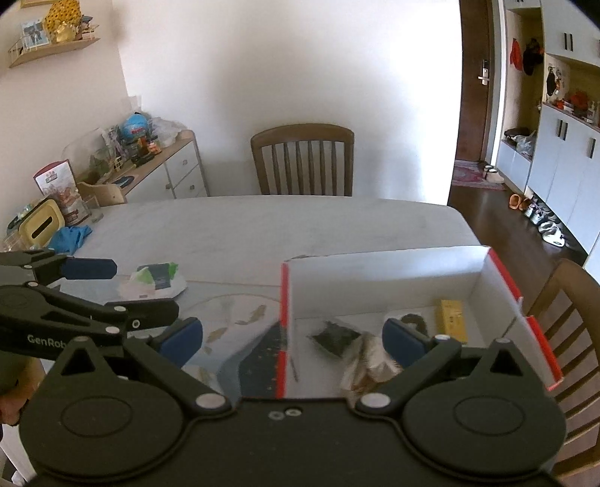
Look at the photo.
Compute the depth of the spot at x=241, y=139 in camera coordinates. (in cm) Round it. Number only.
127
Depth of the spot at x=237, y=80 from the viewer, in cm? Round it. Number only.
107
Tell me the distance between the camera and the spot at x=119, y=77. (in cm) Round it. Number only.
101
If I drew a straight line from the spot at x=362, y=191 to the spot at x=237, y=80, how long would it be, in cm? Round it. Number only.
82
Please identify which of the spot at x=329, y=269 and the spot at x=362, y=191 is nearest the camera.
spot at x=329, y=269
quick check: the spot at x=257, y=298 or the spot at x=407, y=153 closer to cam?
spot at x=257, y=298
